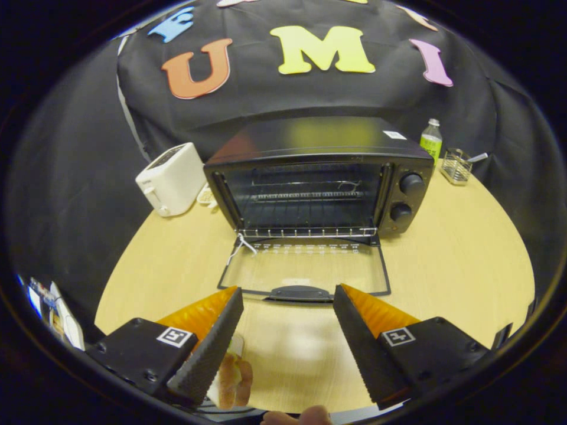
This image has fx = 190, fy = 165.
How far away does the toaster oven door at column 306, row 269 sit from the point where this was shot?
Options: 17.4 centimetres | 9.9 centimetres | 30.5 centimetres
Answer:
30.5 centimetres
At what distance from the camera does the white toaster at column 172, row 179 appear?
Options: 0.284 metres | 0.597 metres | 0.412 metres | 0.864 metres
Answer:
0.412 metres
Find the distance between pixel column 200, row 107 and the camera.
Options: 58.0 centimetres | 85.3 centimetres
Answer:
58.0 centimetres
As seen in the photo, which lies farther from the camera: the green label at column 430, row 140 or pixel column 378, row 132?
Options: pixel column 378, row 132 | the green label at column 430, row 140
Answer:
the green label at column 430, row 140
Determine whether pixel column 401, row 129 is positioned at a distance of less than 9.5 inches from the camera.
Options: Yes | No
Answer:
No
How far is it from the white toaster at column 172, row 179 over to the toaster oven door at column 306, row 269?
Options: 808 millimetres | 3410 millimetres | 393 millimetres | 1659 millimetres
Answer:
393 millimetres
